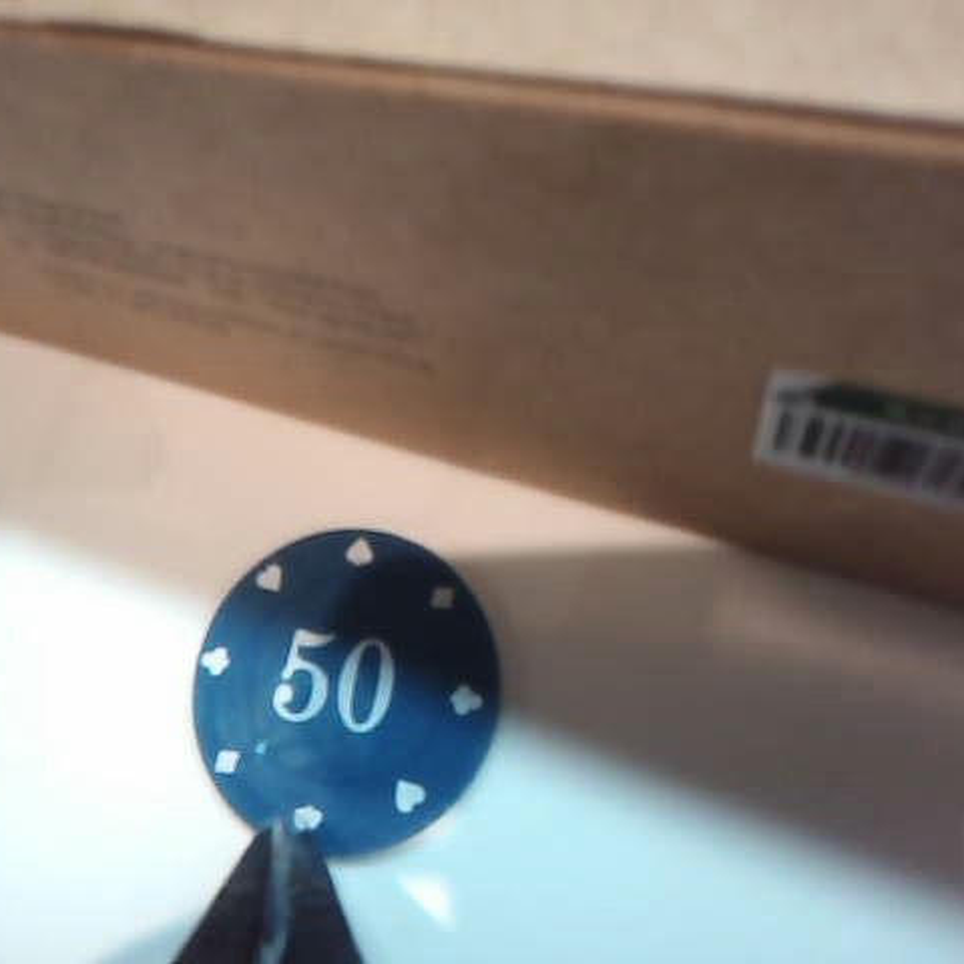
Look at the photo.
* **Euclidean distance to the rectangular box @ (380, 239) from fingertips:** 0.061 meters
* **the blue chip @ (346, 691) distance along gripper axis:** 0.019 meters
* **the blue chip @ (346, 691) offset from gripper (L/R):** right by 0.006 meters
